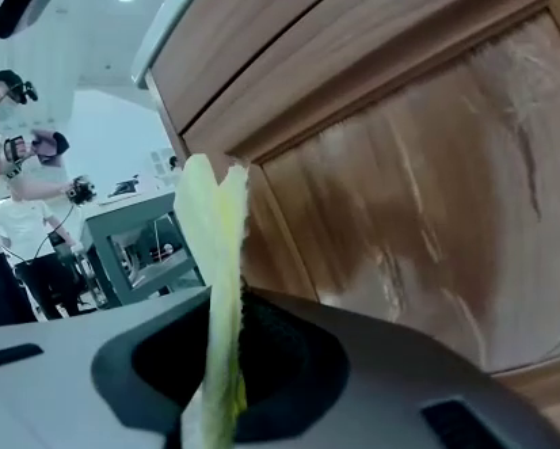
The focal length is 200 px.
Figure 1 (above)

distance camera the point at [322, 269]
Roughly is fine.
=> Roughly 12 centimeters
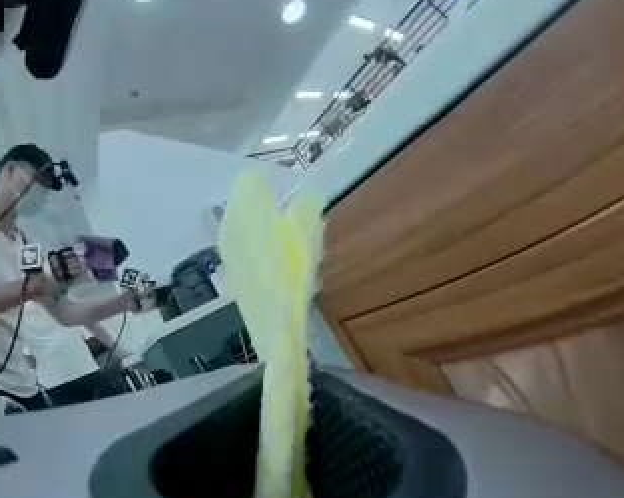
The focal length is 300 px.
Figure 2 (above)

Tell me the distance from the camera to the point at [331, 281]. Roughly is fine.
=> Roughly 22 centimeters
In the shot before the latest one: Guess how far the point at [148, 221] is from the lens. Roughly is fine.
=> Roughly 72 centimeters
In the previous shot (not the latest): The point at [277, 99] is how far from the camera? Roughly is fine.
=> Roughly 9 centimeters
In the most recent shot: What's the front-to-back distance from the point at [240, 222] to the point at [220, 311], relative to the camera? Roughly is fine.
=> Roughly 75 centimeters
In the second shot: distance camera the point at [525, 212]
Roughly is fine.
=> Roughly 12 centimeters
